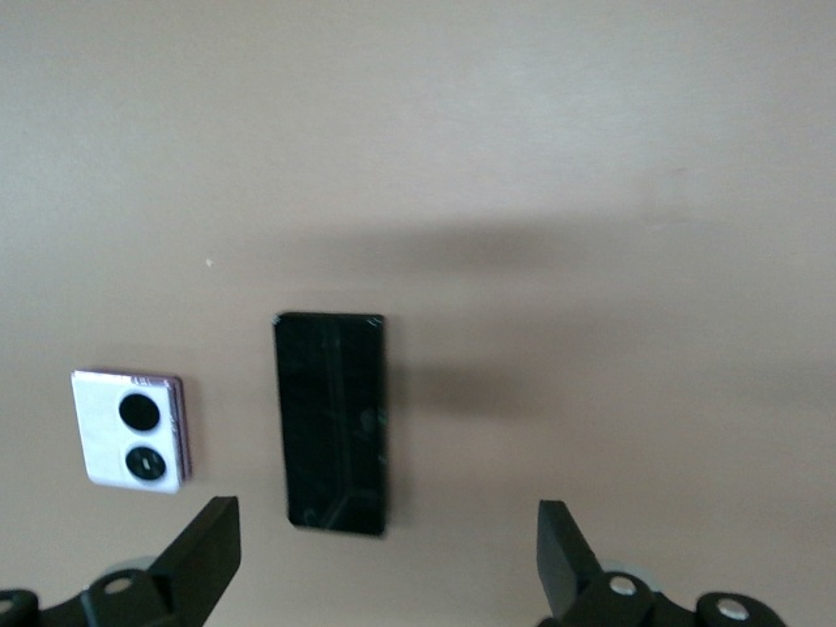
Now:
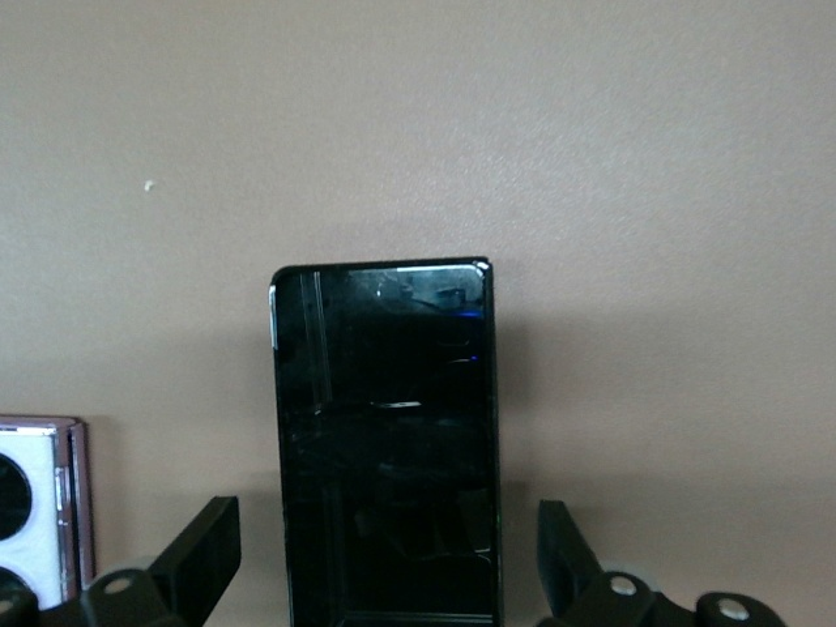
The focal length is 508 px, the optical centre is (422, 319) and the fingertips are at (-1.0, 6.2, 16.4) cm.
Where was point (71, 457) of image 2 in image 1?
[175, 399]
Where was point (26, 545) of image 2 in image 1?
[159, 437]
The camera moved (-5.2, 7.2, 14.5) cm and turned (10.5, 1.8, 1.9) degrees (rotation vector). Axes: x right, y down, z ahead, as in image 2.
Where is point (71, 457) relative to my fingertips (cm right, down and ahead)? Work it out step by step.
In image 1: (175, 399)
Lens distortion: small
Corrected for the turn = (175, 399) rotated by (-10.5, -1.8, -1.9) degrees = (147, 510)
Parallax in x = 147 - 71 = 76 px
Pixels from centre = 147 - 422 = -275 px
Depth = (focal length * move right - pixels from centre * move ahead) / parallax = (508 * (-5.2) - (-275) * 14.5) / 76 = (-2641.6 - (-3987.5)) / 76 = 1345.9 / 76 = 17.7 cm
Right of the camera ~ -12.4 cm
Down from the camera ~ 4.9 cm
From the fingertips = (right, down, depth) - fingertips = (-12.4, 4.9, 17.7) - (-1.0, 6.2, 16.4) = (-11.4, -1.3, 1.3) cm
Between the fingers? no
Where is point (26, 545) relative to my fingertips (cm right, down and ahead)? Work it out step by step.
In image 1: (159, 437)
Lens distortion: small
Corrected for the turn = (159, 437) rotated by (-10.5, -1.8, -1.9) degrees = (126, 554)
Parallax in x = 126 - 26 = 100 px
Pixels from centre = 126 - 422 = -296 px
Depth = (focal length * move right - pixels from centre * move ahead) / parallax = (508 * (-5.2) - (-296) * 14.5) / 100 = (-2641.6 - (-4292)) / 100 = 1650.4 / 100 = 16.5 cm
Right of the camera ~ -13.0 cm
Down from the camera ~ 7.4 cm
From the fingertips = (right, down, depth) - fingertips = (-13.0, 7.4, 16.5) - (-1.0, 6.2, 16.4) = (-12.0, 1.2, 0.1) cm
Between the fingers? no
